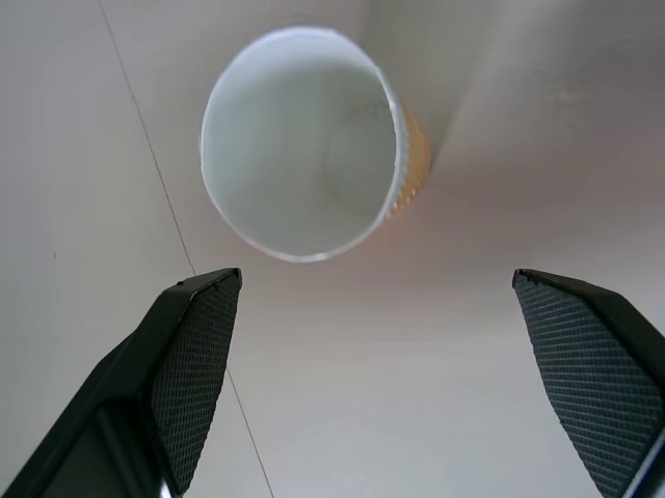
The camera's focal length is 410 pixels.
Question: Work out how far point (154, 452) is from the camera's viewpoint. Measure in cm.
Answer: I'd say 6.2 cm.

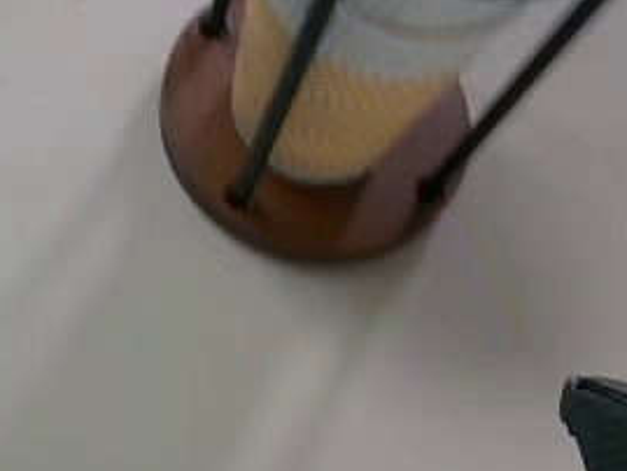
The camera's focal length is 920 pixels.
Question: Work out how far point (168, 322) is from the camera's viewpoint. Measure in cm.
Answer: I'd say 27.7 cm.

